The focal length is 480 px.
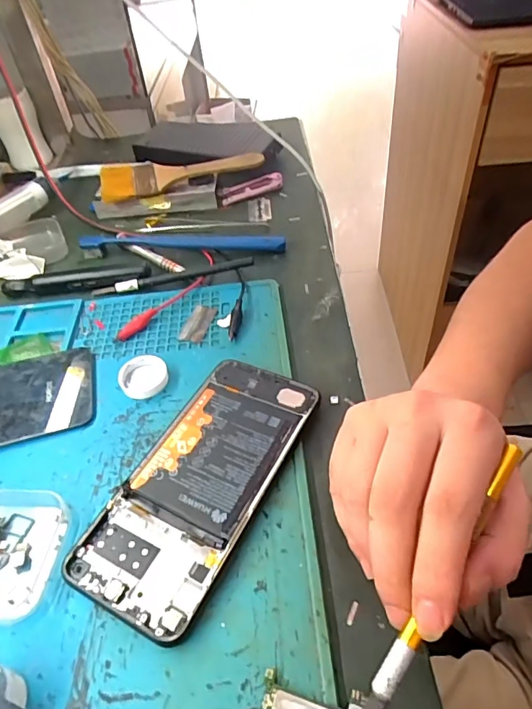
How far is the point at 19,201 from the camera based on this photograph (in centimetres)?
46.9

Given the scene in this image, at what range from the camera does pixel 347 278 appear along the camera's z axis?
61.15 inches

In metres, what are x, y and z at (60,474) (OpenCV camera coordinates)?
(-0.120, 0.070, 0.279)

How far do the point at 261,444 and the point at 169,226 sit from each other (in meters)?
0.270

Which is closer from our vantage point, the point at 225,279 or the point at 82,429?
the point at 82,429

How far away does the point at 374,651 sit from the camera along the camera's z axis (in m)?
0.206

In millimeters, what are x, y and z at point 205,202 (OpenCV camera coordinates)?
(-61, -152, 475)

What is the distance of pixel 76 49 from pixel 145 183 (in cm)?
89.2

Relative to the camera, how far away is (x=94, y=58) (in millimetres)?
1080

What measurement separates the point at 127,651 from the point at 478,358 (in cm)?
25.6

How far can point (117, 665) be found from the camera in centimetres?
20.9

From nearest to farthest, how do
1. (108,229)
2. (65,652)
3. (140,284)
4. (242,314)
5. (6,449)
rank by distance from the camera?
(65,652)
(6,449)
(242,314)
(140,284)
(108,229)

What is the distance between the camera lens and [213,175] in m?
0.477

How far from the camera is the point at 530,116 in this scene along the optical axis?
27.64 inches

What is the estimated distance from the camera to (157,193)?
0.462m

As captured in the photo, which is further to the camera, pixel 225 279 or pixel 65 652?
pixel 225 279

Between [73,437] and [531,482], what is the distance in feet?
1.411

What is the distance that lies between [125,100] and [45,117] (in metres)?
0.649

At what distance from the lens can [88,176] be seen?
0.545 meters

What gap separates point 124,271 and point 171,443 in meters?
0.182

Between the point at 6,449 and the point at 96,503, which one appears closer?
the point at 96,503

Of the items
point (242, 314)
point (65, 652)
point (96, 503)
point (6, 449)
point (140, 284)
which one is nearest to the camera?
point (65, 652)

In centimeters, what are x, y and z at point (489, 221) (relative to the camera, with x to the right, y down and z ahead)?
(64.7, -38.5, 138.1)
